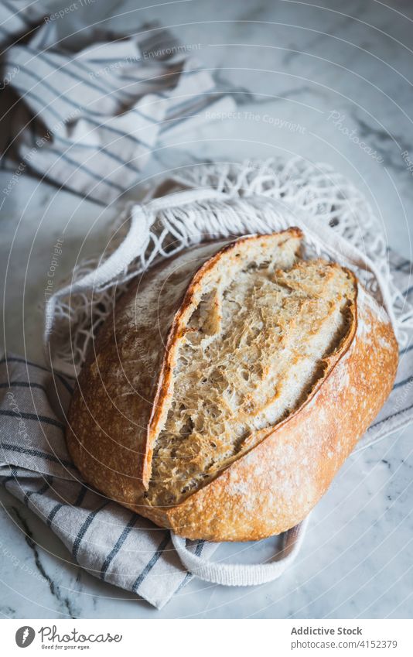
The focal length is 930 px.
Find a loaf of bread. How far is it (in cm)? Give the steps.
Pixel: (232, 388)
Edges: (97, 488), (362, 289)
Size in the image = sqrt((362 - 97)^2 + (488 - 289)^2) = 331 px
Physical size ≈ 24.0 cm
Depth = focal length * physical size / size in the image = 930 * 24.0 / 331 = 67.4 cm
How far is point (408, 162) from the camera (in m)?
0.892
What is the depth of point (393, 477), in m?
0.735
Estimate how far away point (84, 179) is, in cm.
89.1
